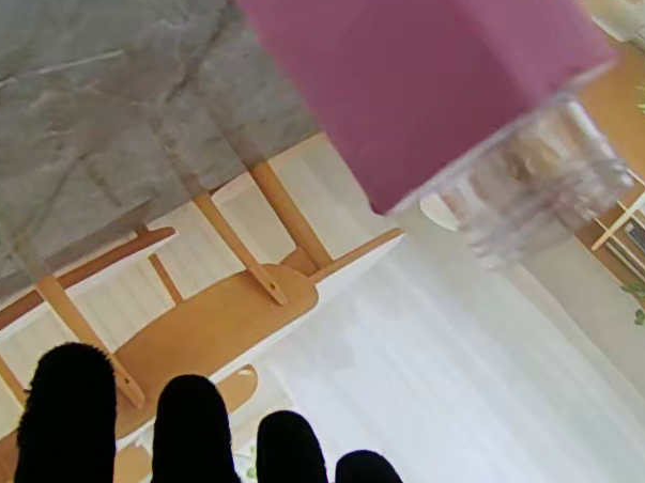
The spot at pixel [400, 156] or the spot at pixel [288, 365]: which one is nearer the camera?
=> the spot at pixel [400, 156]
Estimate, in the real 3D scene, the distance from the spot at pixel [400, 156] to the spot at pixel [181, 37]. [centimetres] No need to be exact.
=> 12 cm
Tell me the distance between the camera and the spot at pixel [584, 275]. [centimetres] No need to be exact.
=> 48 cm
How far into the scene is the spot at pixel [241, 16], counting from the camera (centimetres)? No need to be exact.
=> 24 cm
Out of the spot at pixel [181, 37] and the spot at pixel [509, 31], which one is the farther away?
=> the spot at pixel [181, 37]
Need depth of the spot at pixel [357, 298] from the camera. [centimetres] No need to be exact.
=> 44 cm
